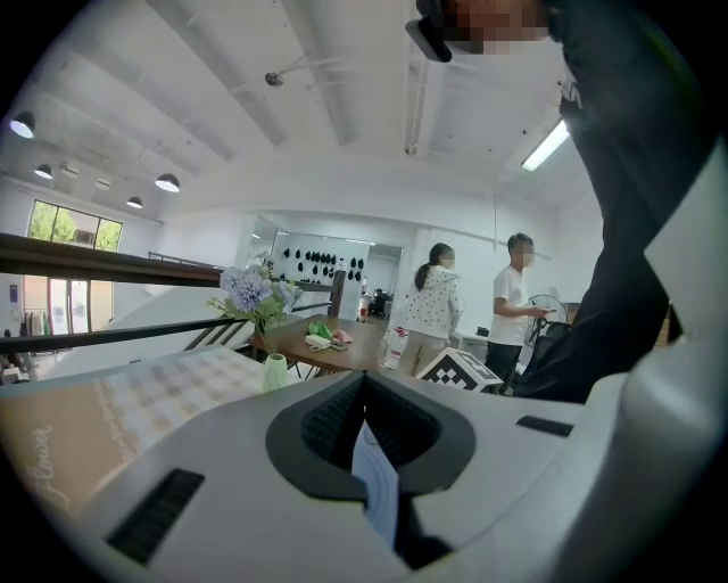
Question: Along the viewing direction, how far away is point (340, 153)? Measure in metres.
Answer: about 2.67 m

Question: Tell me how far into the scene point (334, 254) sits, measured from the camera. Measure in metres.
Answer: about 4.69 m

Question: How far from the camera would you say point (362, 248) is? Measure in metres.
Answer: about 4.64 m

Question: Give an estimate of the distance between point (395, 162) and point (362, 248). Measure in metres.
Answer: about 2.43 m

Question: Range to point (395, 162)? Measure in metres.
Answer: about 2.53 m

